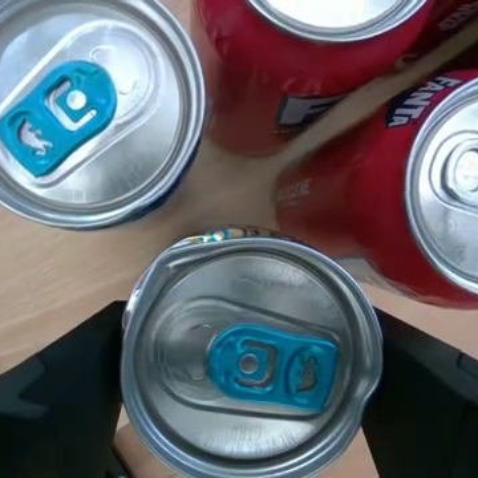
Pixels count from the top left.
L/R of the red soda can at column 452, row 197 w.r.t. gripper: right
